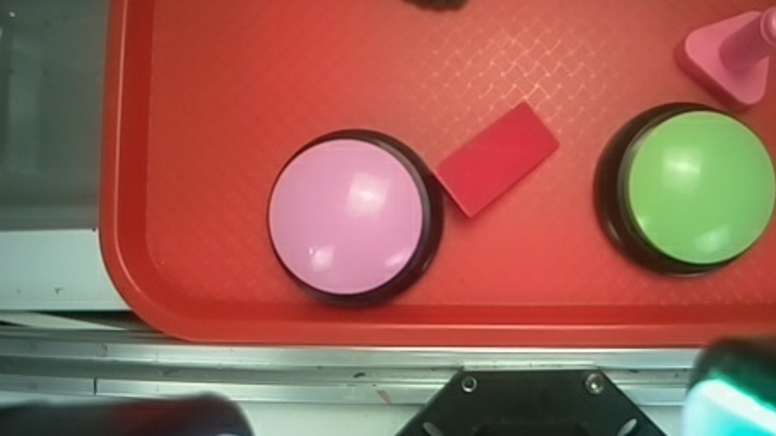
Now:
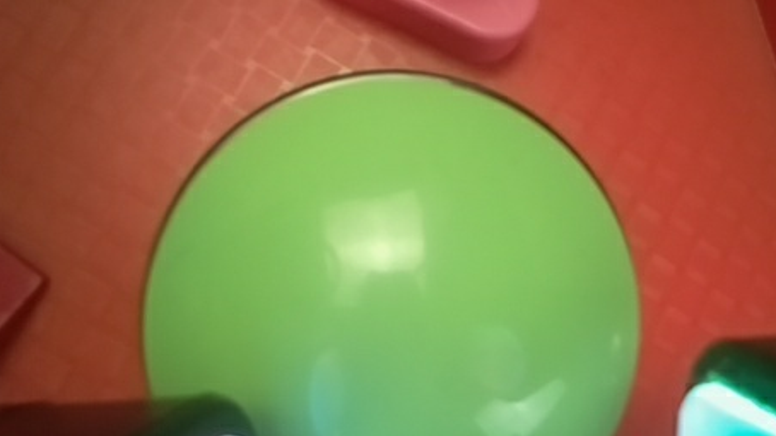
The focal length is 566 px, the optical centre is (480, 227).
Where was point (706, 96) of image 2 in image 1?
out of view
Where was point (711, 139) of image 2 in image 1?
out of view
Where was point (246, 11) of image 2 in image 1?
[651, 66]
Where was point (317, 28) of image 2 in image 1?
[674, 79]
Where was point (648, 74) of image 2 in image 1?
out of view
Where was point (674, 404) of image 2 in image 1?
[769, 262]
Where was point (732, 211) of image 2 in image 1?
out of view
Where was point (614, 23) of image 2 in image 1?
out of view
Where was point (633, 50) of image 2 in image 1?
out of view
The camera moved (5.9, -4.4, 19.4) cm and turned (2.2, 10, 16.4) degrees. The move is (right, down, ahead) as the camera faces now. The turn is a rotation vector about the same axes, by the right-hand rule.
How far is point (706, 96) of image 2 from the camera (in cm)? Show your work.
In image 1: out of view, so can't triangulate
Depth ≈ 12.6 cm
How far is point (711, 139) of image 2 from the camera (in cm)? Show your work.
In image 1: out of view, so can't triangulate
Depth ≈ 12.5 cm
